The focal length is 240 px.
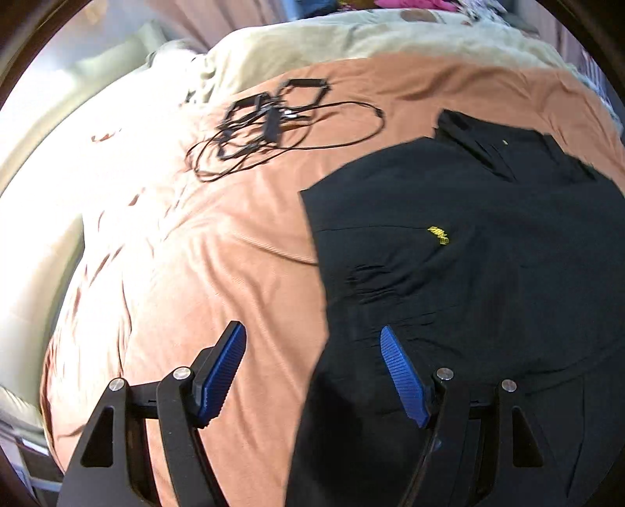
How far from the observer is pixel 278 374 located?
0.617ft

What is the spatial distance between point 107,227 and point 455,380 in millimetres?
605

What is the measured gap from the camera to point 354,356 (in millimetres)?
152

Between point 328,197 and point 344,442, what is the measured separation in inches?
9.16

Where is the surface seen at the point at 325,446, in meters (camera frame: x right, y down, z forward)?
(0.011, 0.126, 0.131)

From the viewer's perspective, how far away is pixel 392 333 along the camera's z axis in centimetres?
10.0

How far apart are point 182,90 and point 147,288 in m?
0.645

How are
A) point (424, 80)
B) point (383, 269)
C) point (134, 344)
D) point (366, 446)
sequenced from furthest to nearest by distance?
point (424, 80) → point (134, 344) → point (383, 269) → point (366, 446)

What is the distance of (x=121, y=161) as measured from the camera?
0.411 m

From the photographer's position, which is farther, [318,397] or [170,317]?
[170,317]

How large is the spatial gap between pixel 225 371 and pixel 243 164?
369 mm

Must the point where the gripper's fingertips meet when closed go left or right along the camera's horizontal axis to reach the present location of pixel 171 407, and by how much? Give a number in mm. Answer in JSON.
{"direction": "left", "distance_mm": 41}

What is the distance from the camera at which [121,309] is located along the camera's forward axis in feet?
0.954

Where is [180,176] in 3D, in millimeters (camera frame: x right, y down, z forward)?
(-260, -175, 409)

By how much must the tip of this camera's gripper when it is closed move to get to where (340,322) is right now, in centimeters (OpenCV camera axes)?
(2.3, 0.8, 3.9)

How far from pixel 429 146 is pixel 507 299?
0.213m

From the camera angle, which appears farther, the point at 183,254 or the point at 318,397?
the point at 183,254

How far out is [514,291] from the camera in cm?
14.4

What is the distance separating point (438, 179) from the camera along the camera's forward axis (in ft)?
0.745

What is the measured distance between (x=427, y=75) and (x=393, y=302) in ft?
1.524

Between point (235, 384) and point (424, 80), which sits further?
point (424, 80)

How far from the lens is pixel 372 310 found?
0.167 m

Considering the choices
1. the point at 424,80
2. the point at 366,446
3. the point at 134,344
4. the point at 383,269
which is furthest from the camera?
the point at 424,80

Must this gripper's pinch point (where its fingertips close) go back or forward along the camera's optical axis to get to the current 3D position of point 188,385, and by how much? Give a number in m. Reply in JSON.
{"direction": "back", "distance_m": 0.064}

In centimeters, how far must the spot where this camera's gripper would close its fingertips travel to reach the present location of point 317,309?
8.2

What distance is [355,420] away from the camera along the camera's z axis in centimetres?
13.5

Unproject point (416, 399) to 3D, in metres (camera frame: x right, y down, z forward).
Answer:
(0.036, 0.046, 0.066)
